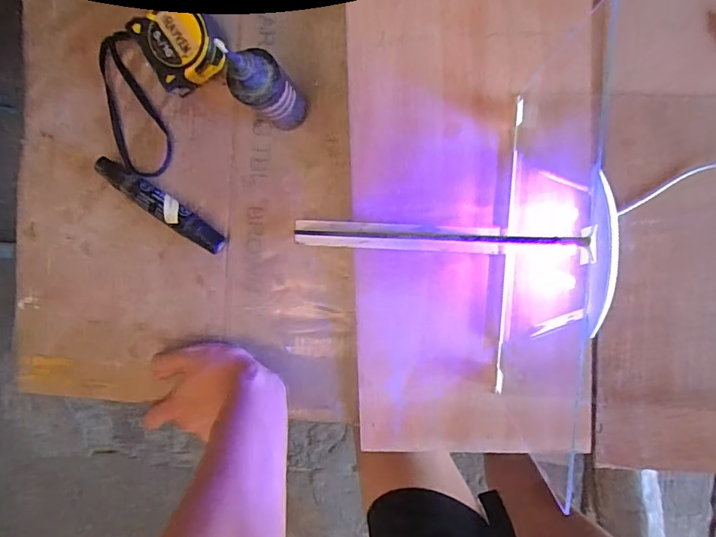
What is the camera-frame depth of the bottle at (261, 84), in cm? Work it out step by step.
Edges: (217, 39), (291, 129)
True size across the view ≈ 9.0 cm
Size in pixels = √((291 − 217)² + (129 − 39)²) = 117 px
Focal length ≈ 480 px
Depth = focal length × true size ÷ size in pixels = 480 × 9.0 ÷ 117 = 36.9 cm
